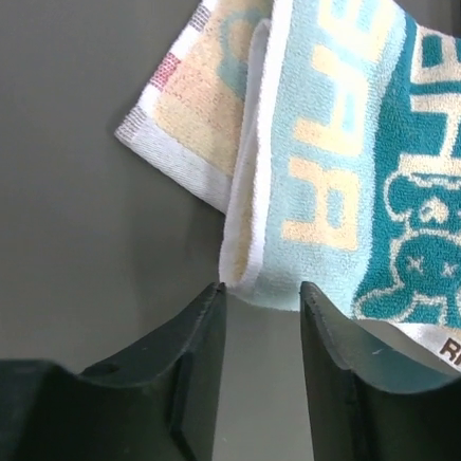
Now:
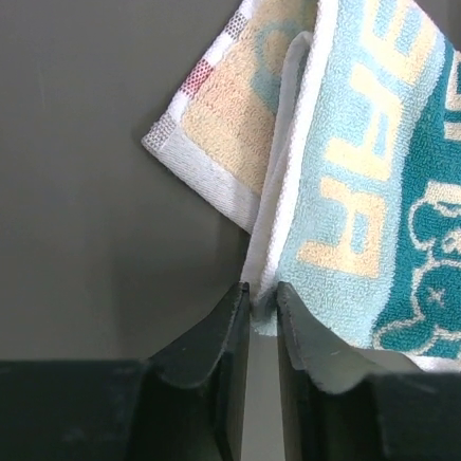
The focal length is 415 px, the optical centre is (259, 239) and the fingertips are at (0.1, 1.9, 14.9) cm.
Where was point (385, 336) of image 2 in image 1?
[365, 304]
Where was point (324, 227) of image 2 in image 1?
[297, 205]
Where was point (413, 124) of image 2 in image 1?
[380, 99]
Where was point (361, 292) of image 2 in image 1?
[343, 264]
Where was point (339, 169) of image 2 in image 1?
[310, 148]
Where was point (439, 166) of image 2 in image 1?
[408, 138]
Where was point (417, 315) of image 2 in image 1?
[396, 283]
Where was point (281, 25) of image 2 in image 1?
[244, 14]
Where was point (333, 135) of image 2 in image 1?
[299, 115]
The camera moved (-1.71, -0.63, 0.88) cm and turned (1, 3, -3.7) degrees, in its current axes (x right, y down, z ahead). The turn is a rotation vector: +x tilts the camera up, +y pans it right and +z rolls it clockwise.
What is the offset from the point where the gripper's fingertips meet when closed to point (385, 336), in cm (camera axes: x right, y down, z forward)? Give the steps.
Match in image 1: (365, 304)
Lens distortion: small
Corrected for the turn = (365, 304) rotated by (-1, -3, 3.7) degrees = (338, 317)
Parallax in x = 338 − 385 = -47 px
Pixels from centre = 338 − 259 = 79 px
Depth = (focal length × move right − pixels from centre × move ahead) ÷ parallax = (415 × (-1.71) − 79 × 0.88) ÷ (-47) = (-709.65 − 69.52) ÷ (-47) = -779.17 ÷ (-47) = 16.6 cm
Right of the camera = (x − centre x) × depth ÷ focal length = (385 − 259) × 16.6 ÷ 415 = 5.0 cm
Down from the camera = (y − centre y) × depth ÷ focal length = (336 − 239) × 16.6 ÷ 415 = 3.9 cm
From the fingertips = (right, down, depth) − fingertips = (5.0, 3.9, 16.6) − (0.1, 1.9, 14.9) = (4.9, 2.0, 1.7) cm
Between the fingers? no
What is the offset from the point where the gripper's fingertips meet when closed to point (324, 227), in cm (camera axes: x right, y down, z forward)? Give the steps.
Match in image 1: (297, 205)
Lens distortion: small
Corrected for the turn = (297, 205) rotated by (-1, -3, 3.7) degrees = (277, 214)
Parallax in x = 277 − 324 = -47 px
Pixels from centre = 277 − 259 = 18 px
Depth = (focal length × move right − pixels from centre × move ahead) ÷ parallax = (415 × (-1.71) − 18 × 0.88) ÷ (-47) = (-709.65 − 15.84) ÷ (-47) = -725.49 ÷ (-47) = 15.4 cm
Right of the camera = (x − centre x) × depth ÷ focal length = (324 − 259) × 15.4 ÷ 415 = 2.4 cm
Down from the camera = (y − centre y) × depth ÷ focal length = (227 − 239) × 15.4 ÷ 415 = -0.4 cm
From the fingertips = (right, down, depth) − fingertips = (2.4, -0.4, 15.4) − (0.1, 1.9, 14.9) = (2.3, -2.3, 0.5) cm
Between the fingers? no
